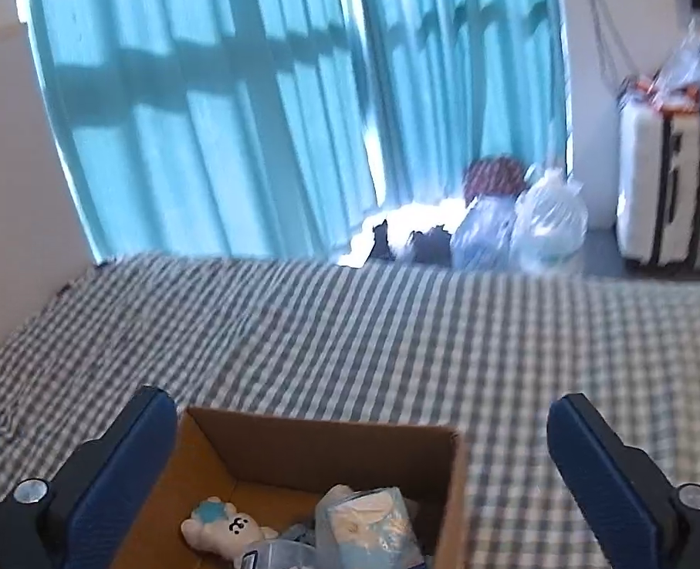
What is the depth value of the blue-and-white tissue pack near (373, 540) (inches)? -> 11 in
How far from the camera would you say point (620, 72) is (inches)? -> 63 in
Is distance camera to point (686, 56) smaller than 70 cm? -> no
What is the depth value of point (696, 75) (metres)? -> 1.26 m
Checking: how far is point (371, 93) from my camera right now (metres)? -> 2.10 m
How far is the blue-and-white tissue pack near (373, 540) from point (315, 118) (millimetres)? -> 1610 mm
